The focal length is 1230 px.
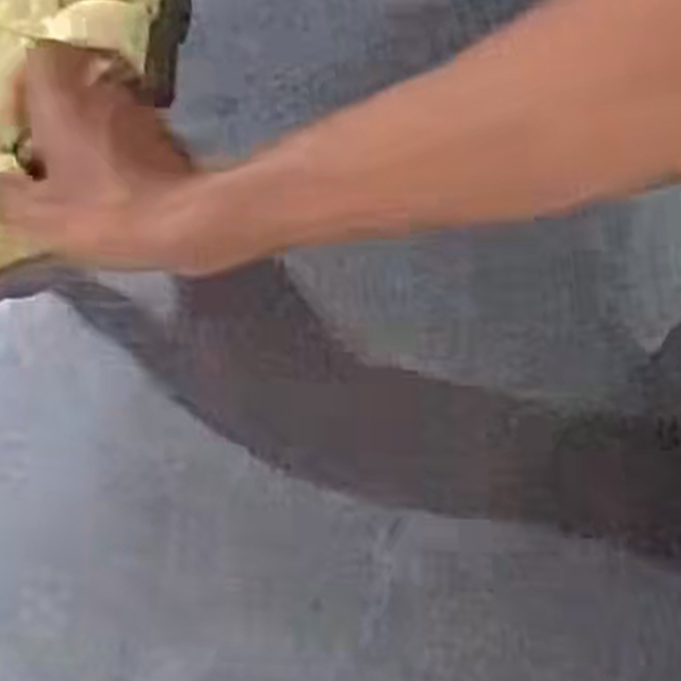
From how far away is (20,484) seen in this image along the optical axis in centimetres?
55.7

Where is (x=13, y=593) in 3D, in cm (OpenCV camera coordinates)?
(-14.3, 10.9, 54.2)

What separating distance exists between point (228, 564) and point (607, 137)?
0.255 meters

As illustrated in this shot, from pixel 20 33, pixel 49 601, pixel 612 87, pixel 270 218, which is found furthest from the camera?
pixel 20 33

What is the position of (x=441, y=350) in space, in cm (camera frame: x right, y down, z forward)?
(4.7, 0.4, 58.6)

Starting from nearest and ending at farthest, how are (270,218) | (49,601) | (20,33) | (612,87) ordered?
(612,87) → (270,218) → (49,601) → (20,33)

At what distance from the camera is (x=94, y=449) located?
0.561 meters

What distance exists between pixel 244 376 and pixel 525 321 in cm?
13.6

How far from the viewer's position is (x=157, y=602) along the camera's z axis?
54.2cm

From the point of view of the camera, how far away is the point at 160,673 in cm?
53.1

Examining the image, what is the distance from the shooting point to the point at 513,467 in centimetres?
56.8

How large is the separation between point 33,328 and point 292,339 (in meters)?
0.124

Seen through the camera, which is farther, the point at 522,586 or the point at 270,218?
the point at 522,586

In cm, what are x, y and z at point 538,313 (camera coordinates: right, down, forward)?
(9.4, -1.3, 59.3)

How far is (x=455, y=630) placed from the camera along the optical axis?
0.537 m

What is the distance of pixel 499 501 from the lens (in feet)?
1.845

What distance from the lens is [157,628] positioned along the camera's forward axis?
53.8 centimetres

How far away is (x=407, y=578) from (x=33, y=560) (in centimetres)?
16.4

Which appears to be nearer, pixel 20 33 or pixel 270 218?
pixel 270 218

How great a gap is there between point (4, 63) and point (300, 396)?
23.3 centimetres

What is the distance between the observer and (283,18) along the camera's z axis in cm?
65.8

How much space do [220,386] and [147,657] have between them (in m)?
0.122
